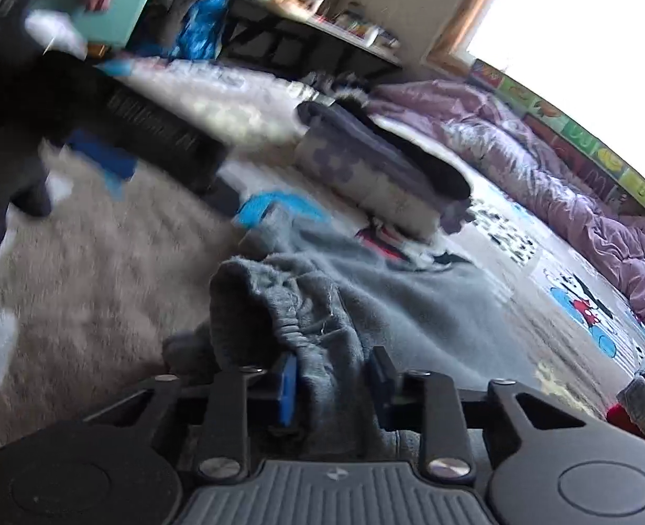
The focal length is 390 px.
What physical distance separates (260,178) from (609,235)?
4.395 feet

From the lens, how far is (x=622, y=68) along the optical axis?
123.1cm

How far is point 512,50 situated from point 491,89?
0.902 ft

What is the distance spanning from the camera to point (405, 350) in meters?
0.181

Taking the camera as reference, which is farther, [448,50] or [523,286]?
[448,50]

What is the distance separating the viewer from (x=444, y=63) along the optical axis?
1690mm

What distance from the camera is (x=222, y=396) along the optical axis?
8.1 cm

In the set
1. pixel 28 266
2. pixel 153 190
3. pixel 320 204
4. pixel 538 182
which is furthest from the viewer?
pixel 538 182

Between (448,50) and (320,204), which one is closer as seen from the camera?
(320,204)

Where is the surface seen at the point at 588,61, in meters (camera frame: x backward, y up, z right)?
(-1.324, 0.942, 1.230)

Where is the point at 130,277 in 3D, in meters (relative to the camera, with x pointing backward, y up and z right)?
(-0.216, -0.009, -0.116)

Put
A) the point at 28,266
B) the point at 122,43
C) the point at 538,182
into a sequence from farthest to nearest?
1. the point at 538,182
2. the point at 122,43
3. the point at 28,266

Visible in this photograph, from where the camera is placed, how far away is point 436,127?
54.21 inches

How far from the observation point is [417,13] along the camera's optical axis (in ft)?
5.572

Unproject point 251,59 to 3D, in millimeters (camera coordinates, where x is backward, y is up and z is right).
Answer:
(-1859, 1077, -385)

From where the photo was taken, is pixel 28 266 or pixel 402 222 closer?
pixel 28 266

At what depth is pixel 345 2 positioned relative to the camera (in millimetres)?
1909

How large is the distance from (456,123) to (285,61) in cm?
115.4

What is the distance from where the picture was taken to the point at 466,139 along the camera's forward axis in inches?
52.58

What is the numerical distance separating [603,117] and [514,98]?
44.3 centimetres

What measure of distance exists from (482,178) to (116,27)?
1.270 metres

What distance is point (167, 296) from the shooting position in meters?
0.222

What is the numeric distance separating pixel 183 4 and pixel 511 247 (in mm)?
1170
